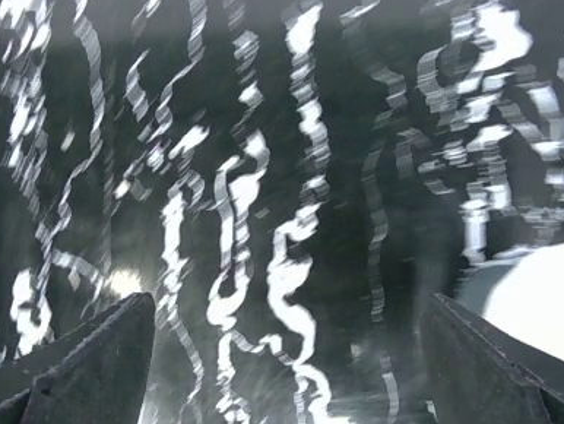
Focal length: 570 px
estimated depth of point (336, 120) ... 367 mm
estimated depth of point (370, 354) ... 351 mm
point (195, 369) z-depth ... 359 mm
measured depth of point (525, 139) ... 356 mm
